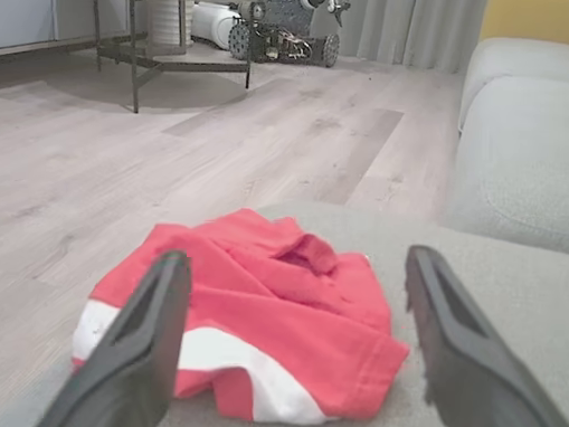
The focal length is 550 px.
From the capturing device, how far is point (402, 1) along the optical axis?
3.676m

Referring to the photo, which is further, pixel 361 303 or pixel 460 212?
pixel 460 212

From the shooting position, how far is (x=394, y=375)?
0.303 m

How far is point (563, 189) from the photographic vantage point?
72.1cm

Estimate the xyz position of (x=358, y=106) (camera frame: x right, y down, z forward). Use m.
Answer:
(0.346, -0.499, 2.550)

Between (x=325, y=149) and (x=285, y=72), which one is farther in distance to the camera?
(x=285, y=72)

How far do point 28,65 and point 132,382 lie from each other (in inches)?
114.04

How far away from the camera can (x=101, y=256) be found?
1.134 metres

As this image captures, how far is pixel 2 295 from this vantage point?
985 mm

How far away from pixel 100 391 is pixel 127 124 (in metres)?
1.969

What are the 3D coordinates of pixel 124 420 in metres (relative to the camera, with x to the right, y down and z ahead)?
(-0.022, 0.028, 0.074)

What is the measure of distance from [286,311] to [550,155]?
688 millimetres

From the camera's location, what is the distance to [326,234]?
0.515 m

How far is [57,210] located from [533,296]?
3.769ft

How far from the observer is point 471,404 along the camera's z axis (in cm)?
7.6

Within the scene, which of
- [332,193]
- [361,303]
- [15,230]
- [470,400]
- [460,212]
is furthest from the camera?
[332,193]

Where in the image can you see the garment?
[272,306]

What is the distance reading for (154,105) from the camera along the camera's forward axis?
2186mm
